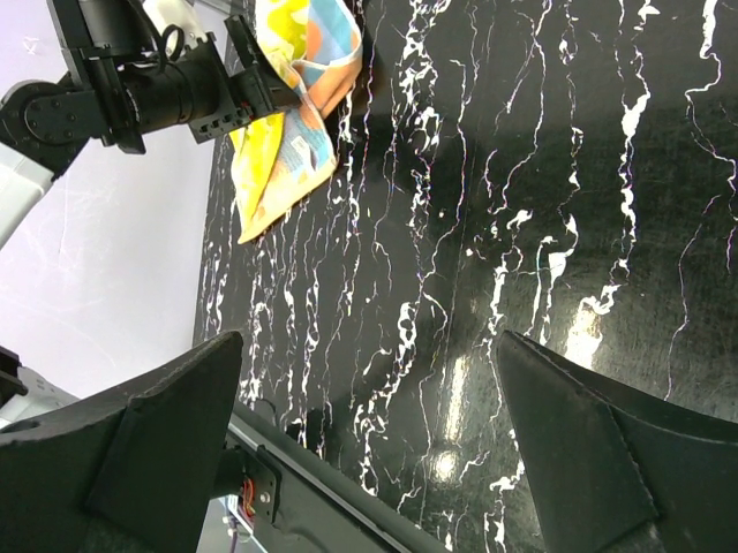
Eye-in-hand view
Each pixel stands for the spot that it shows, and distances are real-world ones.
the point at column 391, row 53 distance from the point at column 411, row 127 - 9.6 cm.
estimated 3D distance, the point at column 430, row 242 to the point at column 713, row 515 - 37.2 cm.
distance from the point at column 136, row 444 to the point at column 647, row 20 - 37.2 cm.
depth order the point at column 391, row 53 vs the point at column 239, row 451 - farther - The point at column 239, row 451.
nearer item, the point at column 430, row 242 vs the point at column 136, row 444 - The point at column 136, row 444.
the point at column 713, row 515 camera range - 5.8 cm.
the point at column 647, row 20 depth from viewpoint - 29.7 cm.
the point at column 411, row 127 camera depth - 45.4 cm.
